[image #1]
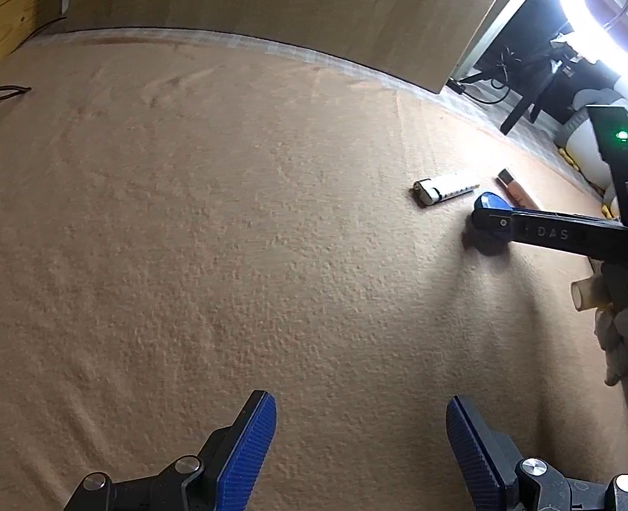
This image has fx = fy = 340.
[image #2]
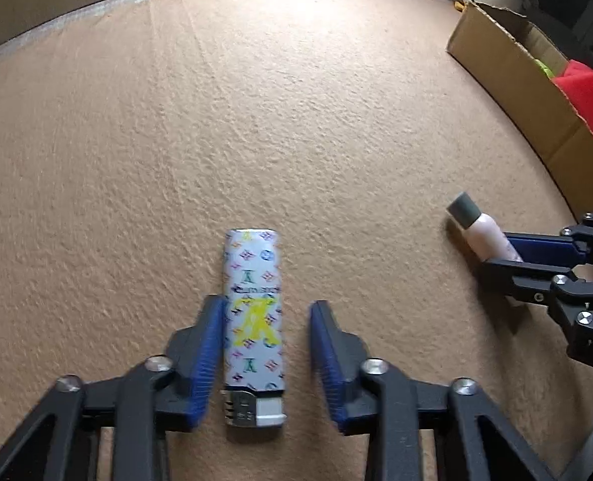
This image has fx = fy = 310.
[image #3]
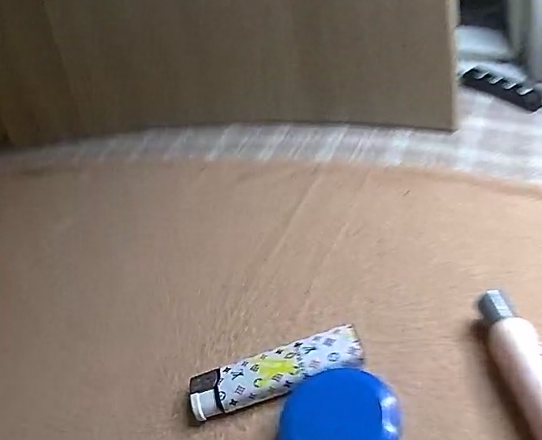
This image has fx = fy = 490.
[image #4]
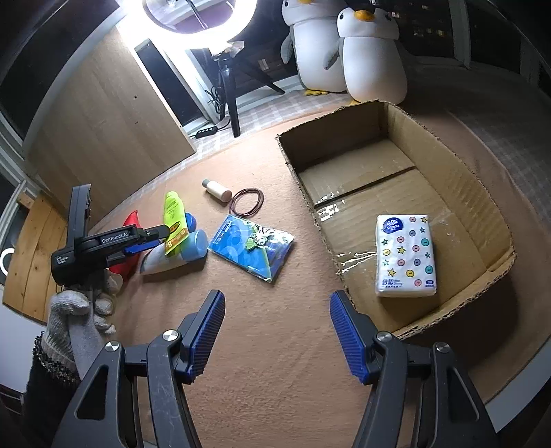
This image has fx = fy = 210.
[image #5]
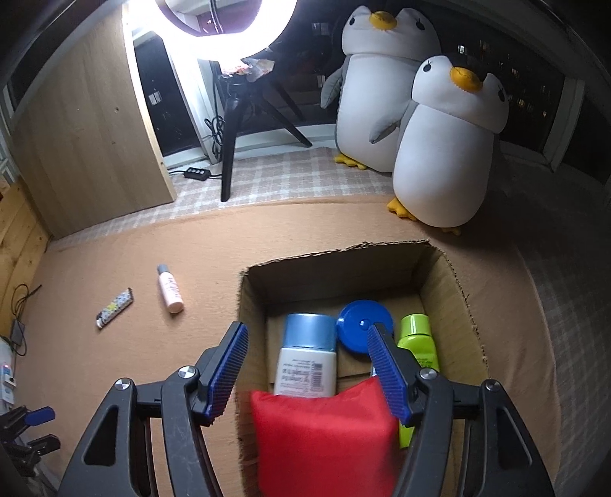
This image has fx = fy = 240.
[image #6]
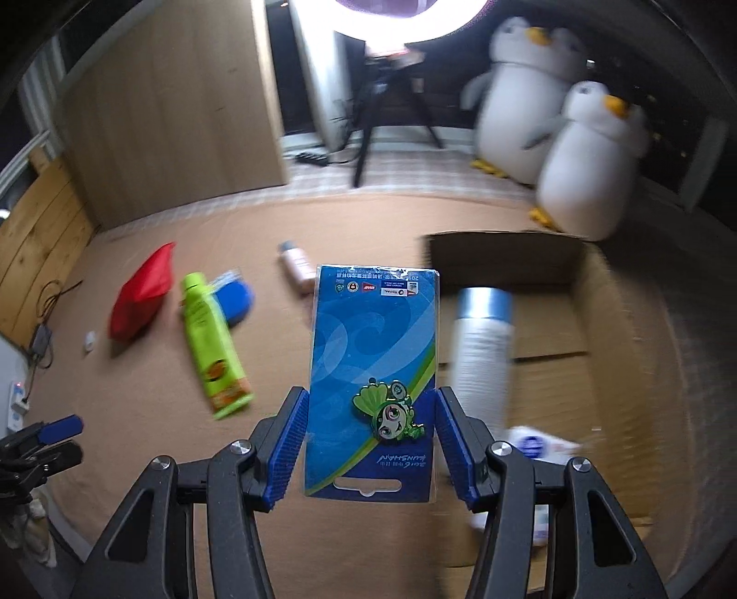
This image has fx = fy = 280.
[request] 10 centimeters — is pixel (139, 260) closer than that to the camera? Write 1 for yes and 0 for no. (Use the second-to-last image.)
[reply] 0
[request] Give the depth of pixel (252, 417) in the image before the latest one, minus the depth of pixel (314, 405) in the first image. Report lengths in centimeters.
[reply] -3.7 centimeters
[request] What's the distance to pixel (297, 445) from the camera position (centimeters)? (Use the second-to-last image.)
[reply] ~10.2 centimeters
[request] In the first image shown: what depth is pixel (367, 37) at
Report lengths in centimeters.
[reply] ~40.2 centimeters
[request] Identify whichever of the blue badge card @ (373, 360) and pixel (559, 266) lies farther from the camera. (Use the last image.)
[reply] pixel (559, 266)
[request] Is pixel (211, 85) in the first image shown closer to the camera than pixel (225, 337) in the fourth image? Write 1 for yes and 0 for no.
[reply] 0
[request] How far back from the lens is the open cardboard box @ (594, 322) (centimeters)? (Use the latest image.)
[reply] ~19.7 centimeters
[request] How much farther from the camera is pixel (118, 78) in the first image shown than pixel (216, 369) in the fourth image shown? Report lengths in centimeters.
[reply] 8.3 centimeters
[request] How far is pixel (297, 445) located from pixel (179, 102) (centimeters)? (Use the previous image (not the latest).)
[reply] ~52.8 centimeters
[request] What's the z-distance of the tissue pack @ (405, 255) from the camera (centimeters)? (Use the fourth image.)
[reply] ~15.7 centimeters
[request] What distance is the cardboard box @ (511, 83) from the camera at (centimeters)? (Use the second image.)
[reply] ~21.6 centimeters
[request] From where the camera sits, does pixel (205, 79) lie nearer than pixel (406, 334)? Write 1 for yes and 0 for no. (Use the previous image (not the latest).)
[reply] 0
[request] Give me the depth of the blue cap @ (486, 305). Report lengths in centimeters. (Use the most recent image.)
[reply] ~21.7 centimeters
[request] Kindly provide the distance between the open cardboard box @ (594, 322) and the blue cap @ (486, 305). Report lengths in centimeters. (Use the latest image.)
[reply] ~11.0 centimeters
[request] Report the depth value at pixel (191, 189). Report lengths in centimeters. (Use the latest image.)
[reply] ~40.8 centimeters
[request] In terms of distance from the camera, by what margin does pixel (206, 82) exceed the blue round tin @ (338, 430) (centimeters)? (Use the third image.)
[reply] ~23.0 centimeters
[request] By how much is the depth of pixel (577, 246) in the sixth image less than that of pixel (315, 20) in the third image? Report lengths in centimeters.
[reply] 12.4 centimeters
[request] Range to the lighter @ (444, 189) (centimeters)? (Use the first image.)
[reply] ~29.9 centimeters
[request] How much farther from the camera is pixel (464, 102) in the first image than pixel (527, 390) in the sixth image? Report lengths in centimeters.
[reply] 27.1 centimeters
